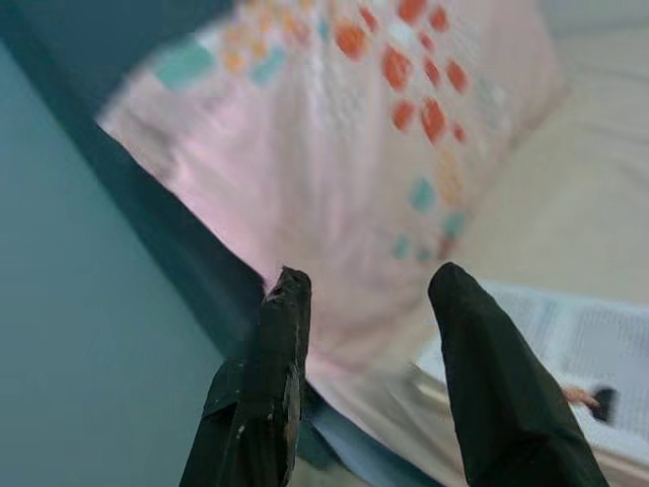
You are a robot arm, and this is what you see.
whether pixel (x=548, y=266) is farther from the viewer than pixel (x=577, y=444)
yes
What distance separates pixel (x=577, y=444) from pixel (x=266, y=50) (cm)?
34.3cm
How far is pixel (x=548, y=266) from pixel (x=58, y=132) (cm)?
51.4cm
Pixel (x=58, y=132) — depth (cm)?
40.7cm
